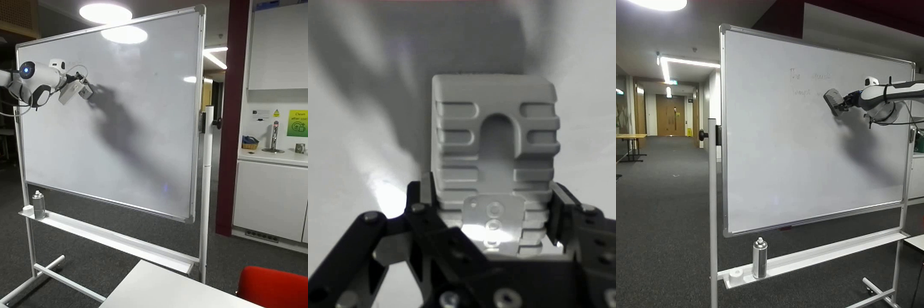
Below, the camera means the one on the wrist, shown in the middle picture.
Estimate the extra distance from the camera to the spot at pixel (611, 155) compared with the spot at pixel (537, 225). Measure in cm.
6.1cm
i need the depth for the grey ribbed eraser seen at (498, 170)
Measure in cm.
14.2cm
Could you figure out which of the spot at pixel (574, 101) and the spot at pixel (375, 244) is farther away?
The spot at pixel (574, 101)
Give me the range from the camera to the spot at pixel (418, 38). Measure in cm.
15.3cm
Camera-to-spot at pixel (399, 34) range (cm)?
15.0cm
